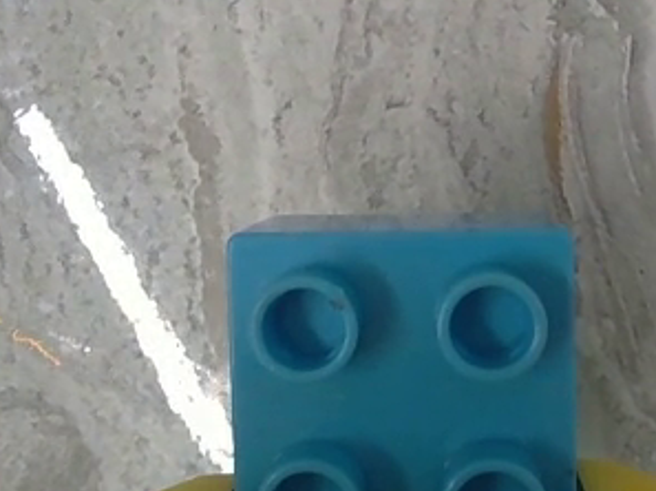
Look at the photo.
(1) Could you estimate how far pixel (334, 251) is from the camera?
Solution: 3 inches
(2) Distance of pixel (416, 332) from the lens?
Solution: 3 inches
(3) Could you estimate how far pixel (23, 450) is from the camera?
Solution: 6 inches
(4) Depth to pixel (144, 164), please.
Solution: 6 inches
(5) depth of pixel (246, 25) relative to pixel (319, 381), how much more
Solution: 2 inches
